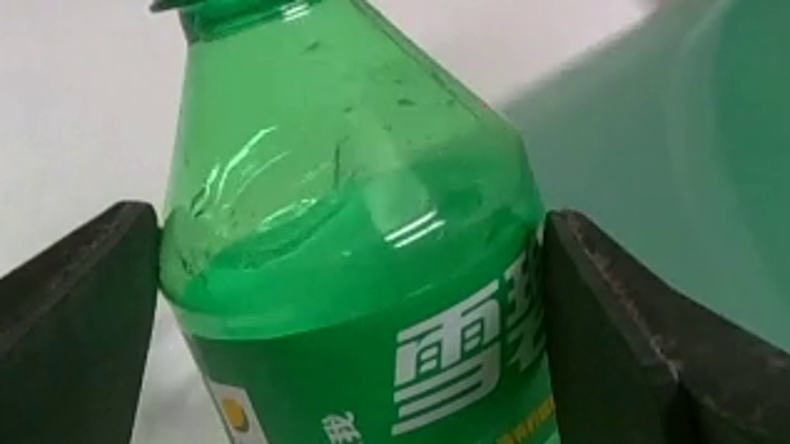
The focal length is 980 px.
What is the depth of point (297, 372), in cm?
12.7
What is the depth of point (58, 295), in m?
0.106
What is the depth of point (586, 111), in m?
0.282
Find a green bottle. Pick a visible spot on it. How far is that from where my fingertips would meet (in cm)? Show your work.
Where the fingertips would meet: pixel (347, 229), depth ≈ 14.9 cm
Green bottle: pixel (355, 203), depth ≈ 12.6 cm
Ahead = object depth - fingertip depth = 12.6 - 14.9 = -2.3 cm
Right of the fingertips ≈ 0.2 cm
Down from the fingertips ≈ -0.6 cm
Total distance = sqrt(ahead^2 + right^2 + down^2) = sqrt((-2.3)^2 + 0.2^2 + (-0.6)^2) = 2.4 cm
